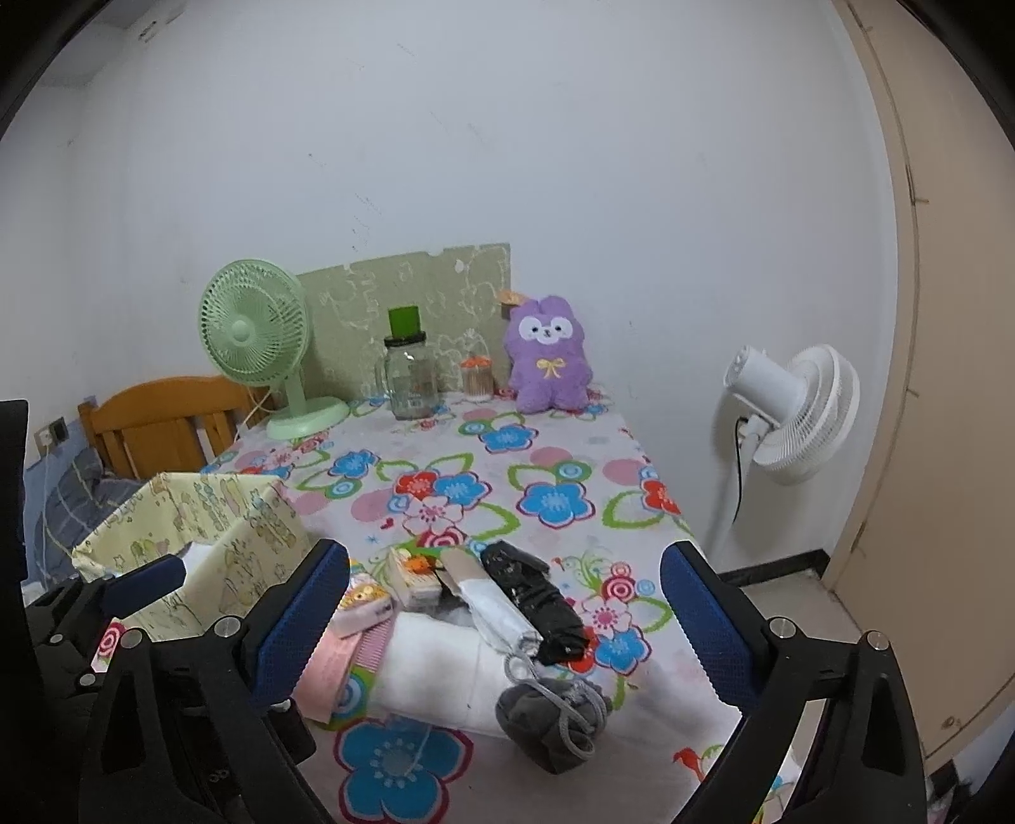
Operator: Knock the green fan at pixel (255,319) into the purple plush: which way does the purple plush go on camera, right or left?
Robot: right
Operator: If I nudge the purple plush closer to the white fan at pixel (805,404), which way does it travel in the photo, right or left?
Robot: right
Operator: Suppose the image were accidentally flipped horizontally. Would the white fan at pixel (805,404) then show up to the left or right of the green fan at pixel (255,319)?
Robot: left
